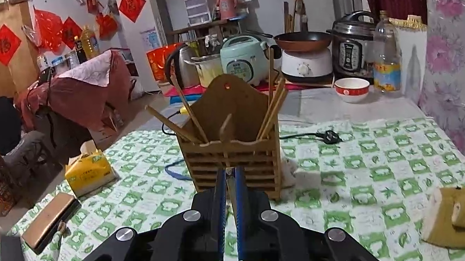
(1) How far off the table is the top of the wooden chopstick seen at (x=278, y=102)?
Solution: Its top is 7.0in up.
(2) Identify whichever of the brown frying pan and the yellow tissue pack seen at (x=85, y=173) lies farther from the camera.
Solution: The brown frying pan is deeper.
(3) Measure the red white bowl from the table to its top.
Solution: It stands 1.9in high.
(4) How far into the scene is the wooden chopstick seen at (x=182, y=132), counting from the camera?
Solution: 11.8in or so.
